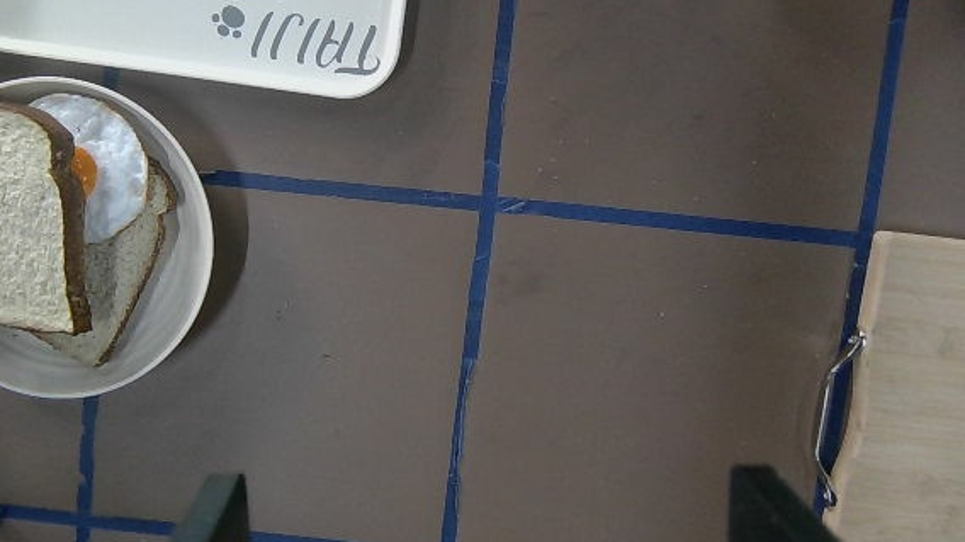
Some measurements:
The gripper's vertical error to the bread at pixel (4, 201), expressed in its own frame, is 28 millimeters up.
Ignoring sideways offset, the bread at pixel (4, 201) is ahead of the fingertips along the gripper's pointing direction by 308 millimeters.
The sideways correction needed to align the end effector with the bread at pixel (4, 201) is 263 millimeters left.
